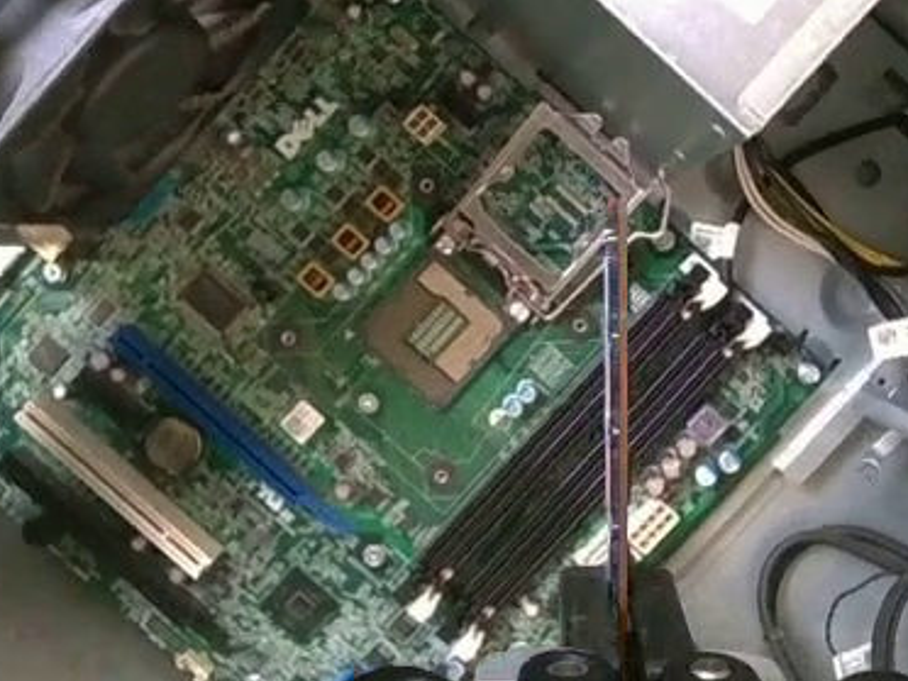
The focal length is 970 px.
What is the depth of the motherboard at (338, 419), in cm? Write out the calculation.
Actual span: about 24.5 cm
Edge pixels: (146, 631), (597, 134)
Span in pixels = sqrt((597 - 146)^2 + (631 - 134)^2) = 671 px
Distance = focal length * actual span / span in pixels = 970 * 24.5 / 671 = 35.4 cm
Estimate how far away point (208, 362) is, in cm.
35.2
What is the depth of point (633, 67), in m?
0.232
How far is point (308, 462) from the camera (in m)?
0.354
